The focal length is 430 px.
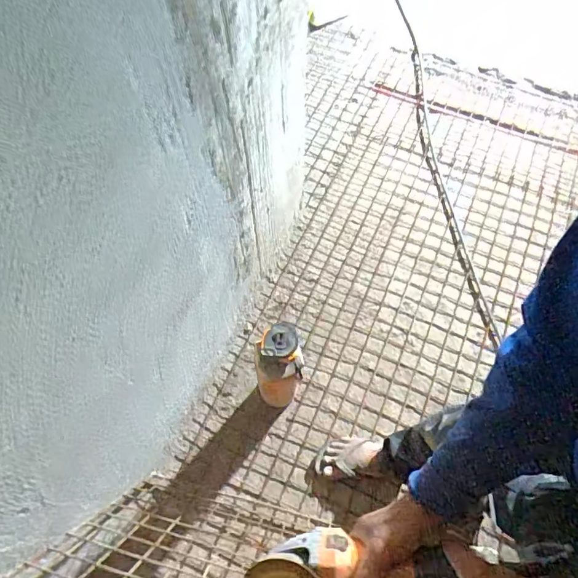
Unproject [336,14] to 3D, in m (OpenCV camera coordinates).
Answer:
(0.199, -1.145, 1.786)

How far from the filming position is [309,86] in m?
1.764

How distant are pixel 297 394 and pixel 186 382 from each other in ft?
1.086

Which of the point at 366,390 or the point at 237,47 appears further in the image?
the point at 366,390

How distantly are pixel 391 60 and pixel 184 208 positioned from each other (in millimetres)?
1478

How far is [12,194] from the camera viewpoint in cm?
41.8

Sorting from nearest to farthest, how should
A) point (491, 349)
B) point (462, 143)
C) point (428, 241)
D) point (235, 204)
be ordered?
1. point (235, 204)
2. point (491, 349)
3. point (428, 241)
4. point (462, 143)

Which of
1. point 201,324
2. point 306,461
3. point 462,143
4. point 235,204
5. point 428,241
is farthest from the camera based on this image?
point 462,143

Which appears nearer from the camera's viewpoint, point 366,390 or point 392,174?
point 366,390

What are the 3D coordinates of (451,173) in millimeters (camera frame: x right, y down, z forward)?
(614, -437, 1616)

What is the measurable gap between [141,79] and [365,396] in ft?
3.370

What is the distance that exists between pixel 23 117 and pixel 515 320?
1.391 meters

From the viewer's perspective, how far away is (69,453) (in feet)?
2.418

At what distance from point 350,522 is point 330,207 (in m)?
1.018

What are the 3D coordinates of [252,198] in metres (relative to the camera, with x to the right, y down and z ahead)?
(-0.089, -0.222, 1.048)

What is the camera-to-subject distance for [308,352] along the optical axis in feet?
4.364

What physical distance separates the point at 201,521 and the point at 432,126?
5.213 feet

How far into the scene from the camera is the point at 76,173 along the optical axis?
48.5cm

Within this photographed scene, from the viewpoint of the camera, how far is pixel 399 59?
1816 mm

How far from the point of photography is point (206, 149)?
0.755m

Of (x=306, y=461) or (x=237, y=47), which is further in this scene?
(x=306, y=461)

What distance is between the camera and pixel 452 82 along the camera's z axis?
1.798 m

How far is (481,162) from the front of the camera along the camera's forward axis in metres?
1.624
